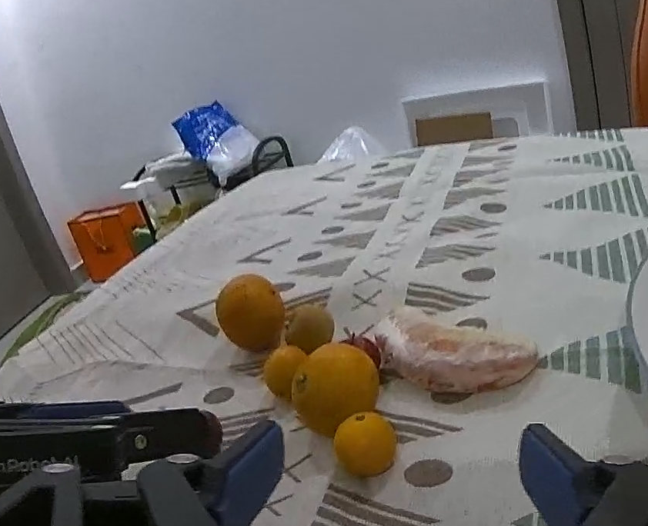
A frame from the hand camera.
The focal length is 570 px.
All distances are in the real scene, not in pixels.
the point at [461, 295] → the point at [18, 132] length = 2.729 m.
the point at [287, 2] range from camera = 1.753 m.
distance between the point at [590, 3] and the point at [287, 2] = 0.948 m.
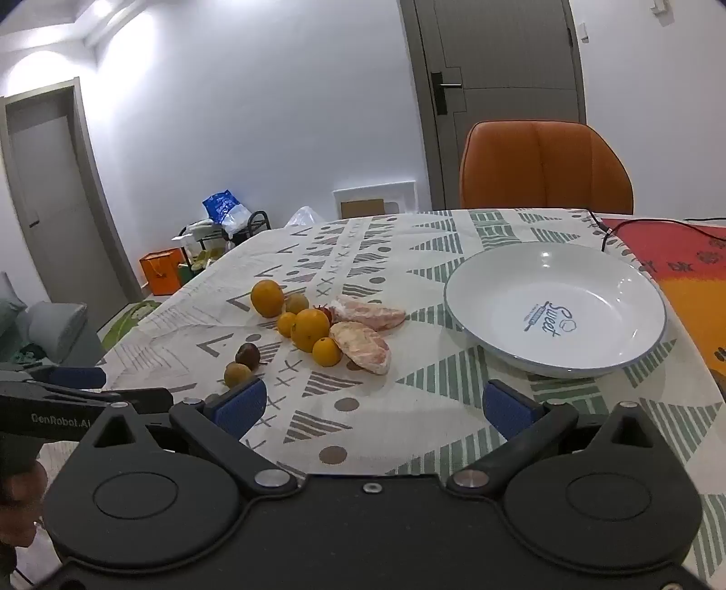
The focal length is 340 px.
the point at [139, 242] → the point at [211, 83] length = 1.460 m.
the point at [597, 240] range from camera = 0.395 m.
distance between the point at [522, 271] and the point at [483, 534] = 0.327 m.
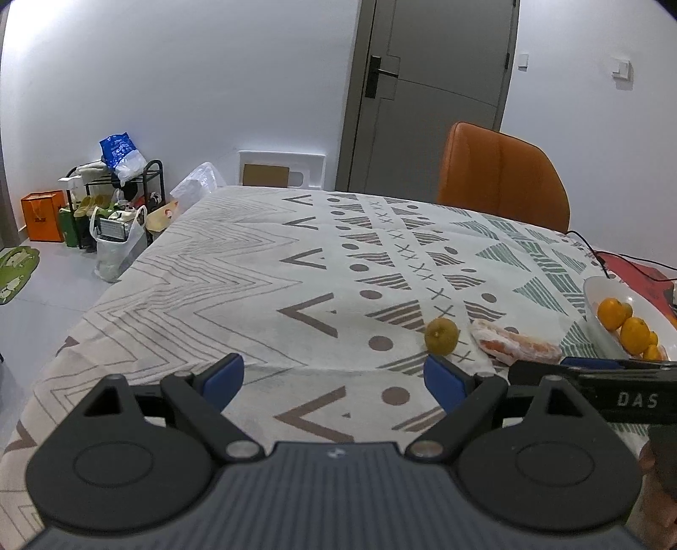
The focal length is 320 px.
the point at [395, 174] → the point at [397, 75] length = 0.539 m.
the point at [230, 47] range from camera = 1.171 m.
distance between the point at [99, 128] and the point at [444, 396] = 2.070 m.
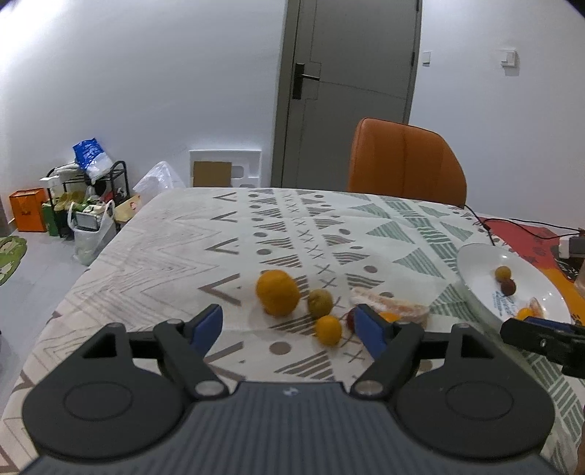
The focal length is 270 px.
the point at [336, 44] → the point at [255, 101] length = 0.615 m.
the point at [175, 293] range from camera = 0.250 m.
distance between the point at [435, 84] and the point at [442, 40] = 0.305 m.
